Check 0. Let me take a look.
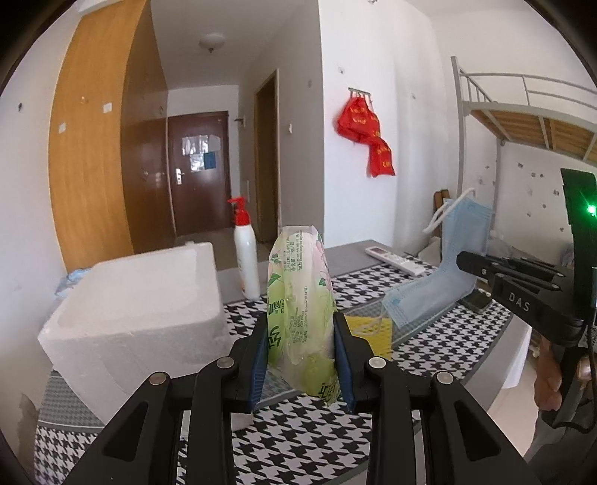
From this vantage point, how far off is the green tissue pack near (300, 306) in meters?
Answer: About 0.10 m.
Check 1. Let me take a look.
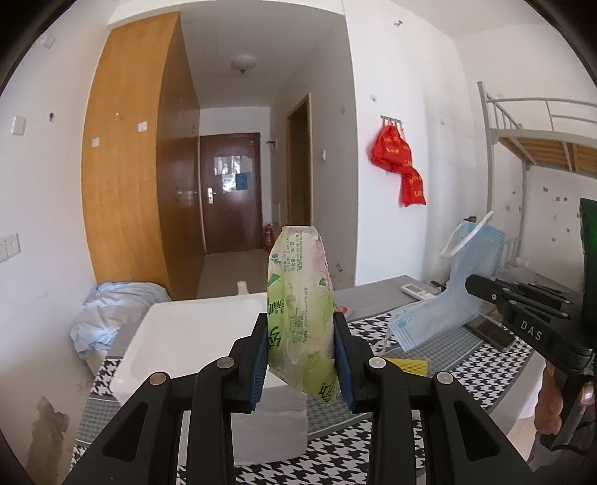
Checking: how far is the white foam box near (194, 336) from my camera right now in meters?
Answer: About 0.22 m.
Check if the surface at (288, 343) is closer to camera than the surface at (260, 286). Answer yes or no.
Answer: Yes.
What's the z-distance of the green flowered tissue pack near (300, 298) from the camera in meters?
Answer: About 0.10 m.
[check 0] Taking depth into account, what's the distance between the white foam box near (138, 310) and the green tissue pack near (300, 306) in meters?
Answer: About 0.13 m.
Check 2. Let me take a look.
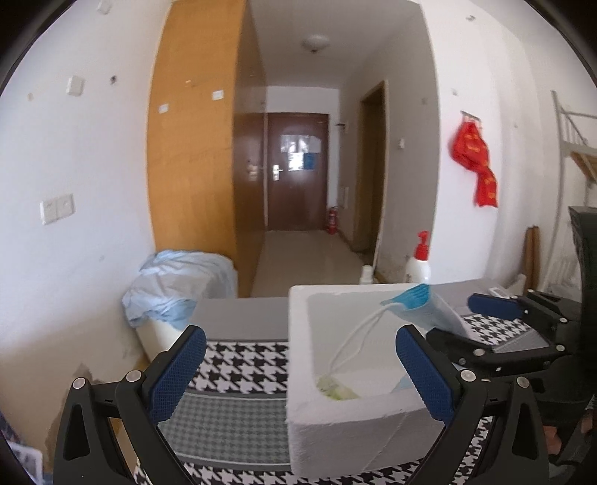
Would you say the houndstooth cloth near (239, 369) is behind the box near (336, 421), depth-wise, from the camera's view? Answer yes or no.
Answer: Yes.
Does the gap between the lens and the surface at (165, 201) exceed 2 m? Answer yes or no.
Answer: No.
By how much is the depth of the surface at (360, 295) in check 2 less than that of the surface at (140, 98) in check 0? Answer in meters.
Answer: 0.88 m.
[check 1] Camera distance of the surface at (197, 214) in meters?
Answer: About 3.17 m.
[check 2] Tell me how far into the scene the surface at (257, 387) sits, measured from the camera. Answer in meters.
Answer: About 0.30 m.
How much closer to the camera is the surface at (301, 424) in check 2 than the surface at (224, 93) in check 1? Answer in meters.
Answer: 2.46 m.
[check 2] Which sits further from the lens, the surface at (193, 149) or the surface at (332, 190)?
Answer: The surface at (332, 190).
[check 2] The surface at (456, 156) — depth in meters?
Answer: About 1.10 m.
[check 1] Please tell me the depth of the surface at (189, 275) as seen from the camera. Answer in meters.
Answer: About 2.08 m.
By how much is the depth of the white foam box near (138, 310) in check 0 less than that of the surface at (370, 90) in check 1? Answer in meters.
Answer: 1.10 m.
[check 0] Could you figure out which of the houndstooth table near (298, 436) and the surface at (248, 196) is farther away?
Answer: The surface at (248, 196).
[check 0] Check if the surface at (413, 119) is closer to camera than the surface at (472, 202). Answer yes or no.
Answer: No.
